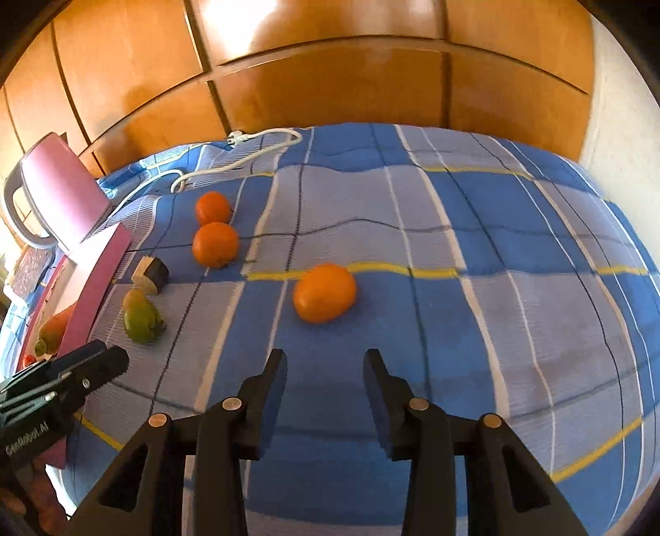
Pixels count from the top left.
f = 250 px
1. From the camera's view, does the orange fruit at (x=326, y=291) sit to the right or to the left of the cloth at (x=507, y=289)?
left
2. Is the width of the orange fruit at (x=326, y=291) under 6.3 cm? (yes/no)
yes
